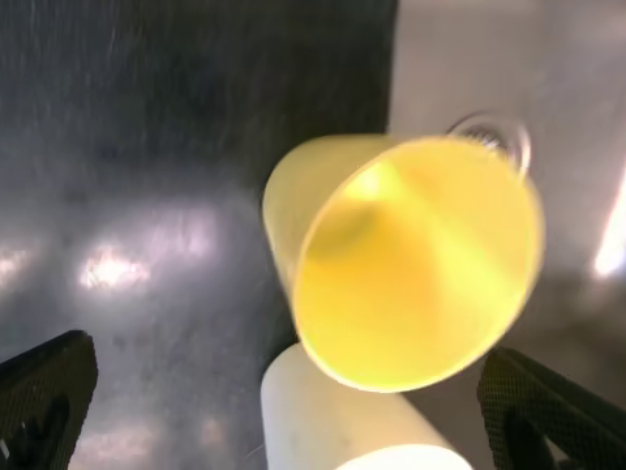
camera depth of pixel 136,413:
195 mm.
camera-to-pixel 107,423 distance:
191 mm.
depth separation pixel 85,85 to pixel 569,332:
119 mm.
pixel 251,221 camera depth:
186 mm.
